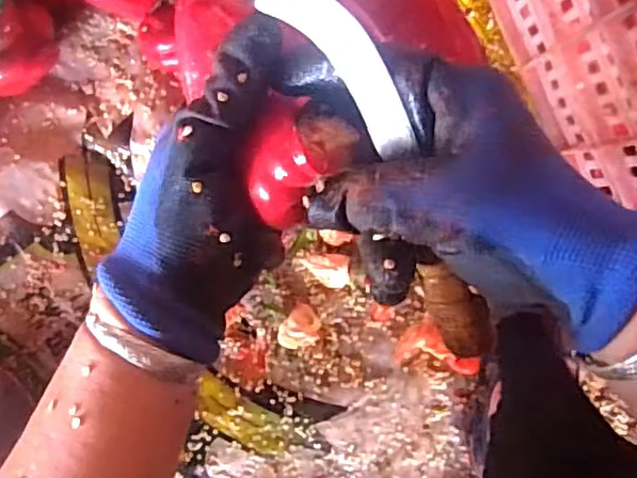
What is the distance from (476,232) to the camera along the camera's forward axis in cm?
24.6

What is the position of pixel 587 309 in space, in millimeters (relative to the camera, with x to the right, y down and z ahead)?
(99, 26, 261)

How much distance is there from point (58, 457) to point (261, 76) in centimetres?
18.7

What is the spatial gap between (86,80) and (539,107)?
41.6 cm

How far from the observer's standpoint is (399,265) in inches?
10.78

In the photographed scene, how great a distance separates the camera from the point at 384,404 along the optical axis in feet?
2.00

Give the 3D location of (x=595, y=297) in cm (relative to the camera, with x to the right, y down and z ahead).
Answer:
(10.0, 2.1, 25.6)

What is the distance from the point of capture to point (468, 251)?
251 mm

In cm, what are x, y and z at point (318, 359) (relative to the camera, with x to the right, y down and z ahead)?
(-0.4, 11.0, 60.7)

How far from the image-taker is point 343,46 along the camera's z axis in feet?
0.85

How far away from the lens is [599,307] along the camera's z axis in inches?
10.18

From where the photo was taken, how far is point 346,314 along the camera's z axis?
61.4cm

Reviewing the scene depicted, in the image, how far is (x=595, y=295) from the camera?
0.839ft

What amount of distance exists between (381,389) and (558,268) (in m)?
0.38

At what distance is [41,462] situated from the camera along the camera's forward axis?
0.27 metres
